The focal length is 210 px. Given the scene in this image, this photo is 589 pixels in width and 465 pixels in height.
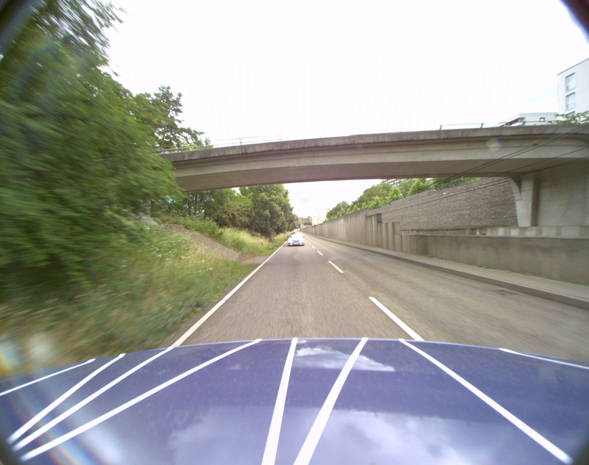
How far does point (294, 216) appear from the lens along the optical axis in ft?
138

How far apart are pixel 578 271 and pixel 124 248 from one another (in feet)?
33.2

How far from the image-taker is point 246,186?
1412cm

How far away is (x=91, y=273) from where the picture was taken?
3.69 meters

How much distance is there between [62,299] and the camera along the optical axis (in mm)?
3477

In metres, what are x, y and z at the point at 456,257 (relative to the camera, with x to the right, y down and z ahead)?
(6.13, 0.87, 7.88)

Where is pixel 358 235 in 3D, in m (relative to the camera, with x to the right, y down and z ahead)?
(6.23, 0.04, 20.62)

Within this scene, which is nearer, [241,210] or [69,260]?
[69,260]

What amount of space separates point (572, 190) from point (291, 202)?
24.1m

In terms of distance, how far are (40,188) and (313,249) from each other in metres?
16.6

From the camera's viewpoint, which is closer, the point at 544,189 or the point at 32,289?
the point at 32,289

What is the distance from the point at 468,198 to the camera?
745 inches

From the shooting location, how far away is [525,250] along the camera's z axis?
5.46 meters

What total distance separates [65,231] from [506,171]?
20.6m

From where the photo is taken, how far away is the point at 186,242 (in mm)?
9280

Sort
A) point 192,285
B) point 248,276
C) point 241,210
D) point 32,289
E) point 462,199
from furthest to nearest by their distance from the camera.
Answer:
point 241,210, point 462,199, point 248,276, point 192,285, point 32,289

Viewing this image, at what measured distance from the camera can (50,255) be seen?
10.1 feet

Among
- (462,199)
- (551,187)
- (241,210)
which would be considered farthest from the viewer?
(241,210)

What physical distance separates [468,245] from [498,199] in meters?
13.5

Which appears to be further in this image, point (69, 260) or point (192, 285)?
point (192, 285)

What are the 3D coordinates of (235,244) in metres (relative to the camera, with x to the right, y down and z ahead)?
(-4.75, 0.77, 16.38)

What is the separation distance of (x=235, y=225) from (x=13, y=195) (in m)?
21.3

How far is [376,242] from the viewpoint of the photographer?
15.8 metres
